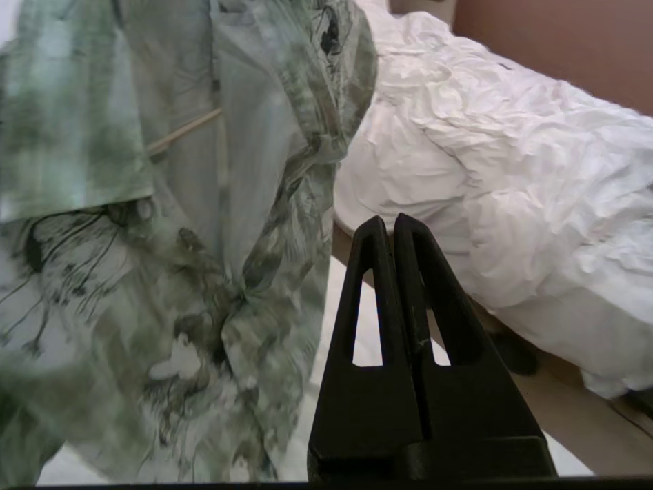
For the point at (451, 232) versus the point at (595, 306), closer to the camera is the point at (595, 306).
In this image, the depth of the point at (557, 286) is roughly 107.6 cm.
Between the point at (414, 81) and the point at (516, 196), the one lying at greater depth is the point at (414, 81).
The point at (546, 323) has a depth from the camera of 115.1 cm.
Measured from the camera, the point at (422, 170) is 126.0 cm away.
